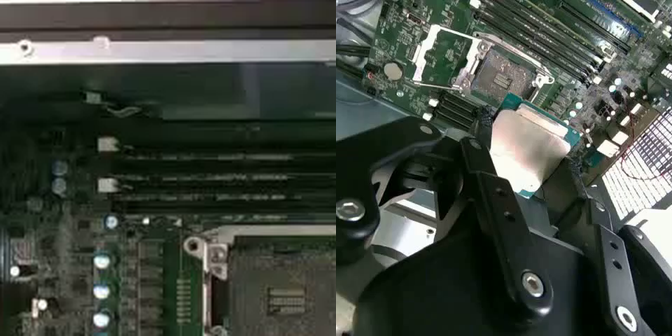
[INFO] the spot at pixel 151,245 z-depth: 34.6 cm.
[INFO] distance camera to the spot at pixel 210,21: 20.4 cm.
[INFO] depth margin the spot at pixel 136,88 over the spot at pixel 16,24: 9.2 cm.
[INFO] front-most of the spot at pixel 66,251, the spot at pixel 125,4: The spot at pixel 125,4.
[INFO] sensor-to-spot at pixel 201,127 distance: 35.3 cm.
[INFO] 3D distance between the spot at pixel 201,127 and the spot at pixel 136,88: 5.8 cm.
